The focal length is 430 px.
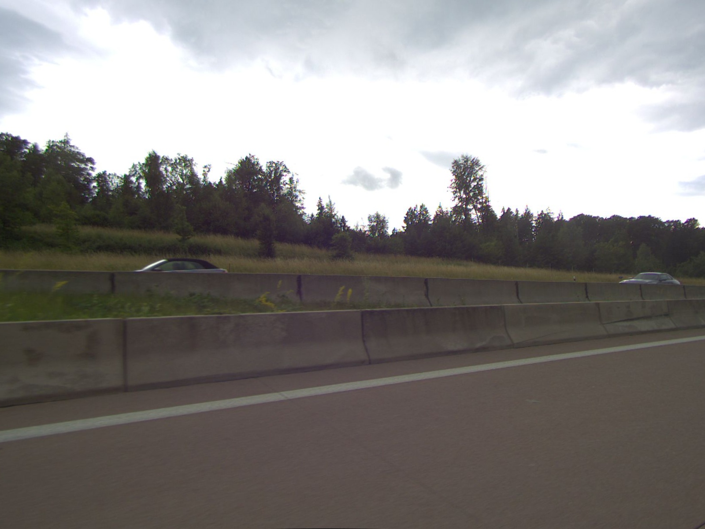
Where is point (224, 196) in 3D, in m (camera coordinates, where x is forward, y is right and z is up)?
(54.19, -16.19, 8.27)

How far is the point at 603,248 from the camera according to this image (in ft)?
271

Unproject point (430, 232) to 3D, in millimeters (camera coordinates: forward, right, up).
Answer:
(74660, 13130, 5154)

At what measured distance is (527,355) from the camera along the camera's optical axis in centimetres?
766

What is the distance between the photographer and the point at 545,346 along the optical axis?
8586 mm

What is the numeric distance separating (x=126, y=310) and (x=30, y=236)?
36.5 metres

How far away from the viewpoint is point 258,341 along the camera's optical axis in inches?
238

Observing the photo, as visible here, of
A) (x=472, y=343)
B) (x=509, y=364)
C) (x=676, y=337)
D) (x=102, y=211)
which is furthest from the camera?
(x=102, y=211)

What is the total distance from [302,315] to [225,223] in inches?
1810

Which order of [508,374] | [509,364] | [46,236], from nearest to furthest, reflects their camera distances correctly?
[508,374] → [509,364] → [46,236]

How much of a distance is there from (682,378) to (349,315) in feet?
16.1

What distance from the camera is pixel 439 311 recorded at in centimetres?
807

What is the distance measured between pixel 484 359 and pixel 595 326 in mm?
4951

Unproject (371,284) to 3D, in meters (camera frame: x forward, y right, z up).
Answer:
(9.99, 0.41, -0.45)

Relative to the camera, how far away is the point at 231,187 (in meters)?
53.9

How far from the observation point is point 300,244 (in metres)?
50.3

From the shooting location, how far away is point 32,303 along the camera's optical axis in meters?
5.63

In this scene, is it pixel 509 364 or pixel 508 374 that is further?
pixel 509 364

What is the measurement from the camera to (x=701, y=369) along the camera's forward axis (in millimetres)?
7056

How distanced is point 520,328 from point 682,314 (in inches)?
296

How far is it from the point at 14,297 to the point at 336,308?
5.10 m

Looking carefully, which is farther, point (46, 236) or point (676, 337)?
point (46, 236)

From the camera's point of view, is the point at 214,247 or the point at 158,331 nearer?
the point at 158,331
